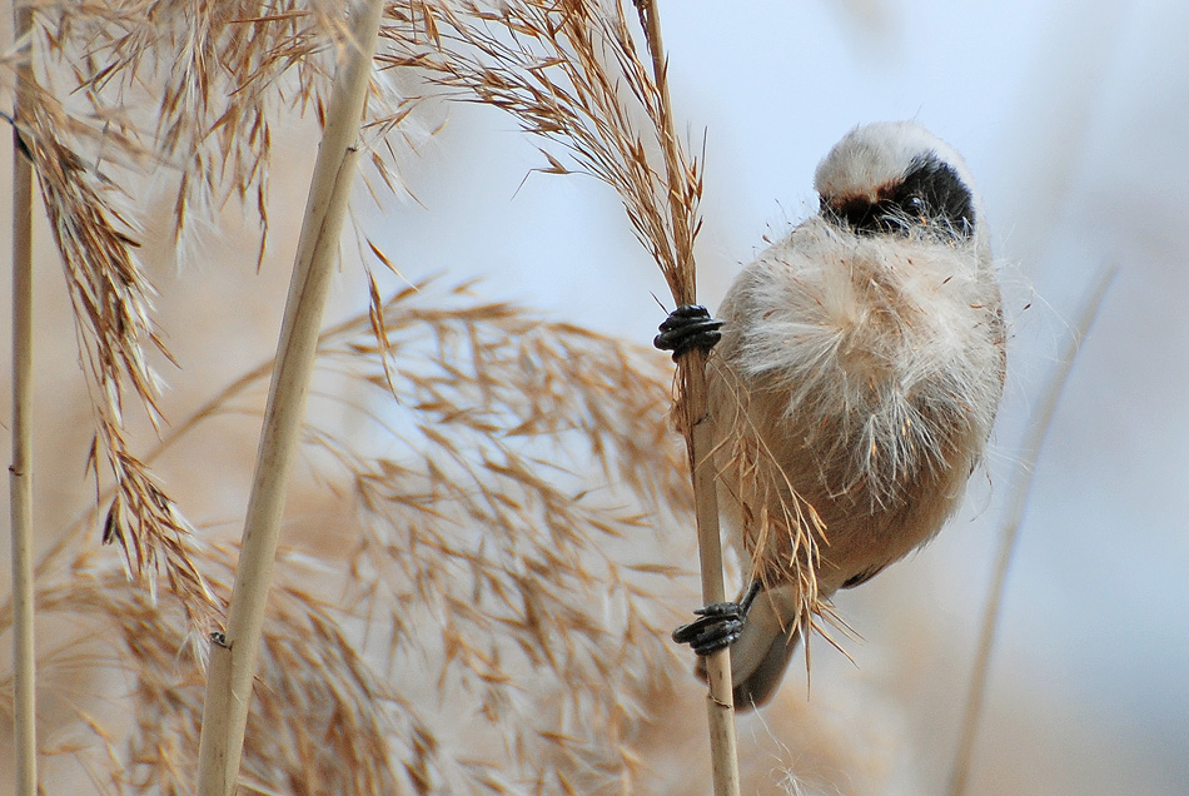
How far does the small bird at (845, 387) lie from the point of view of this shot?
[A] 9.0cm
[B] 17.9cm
[B] 17.9cm
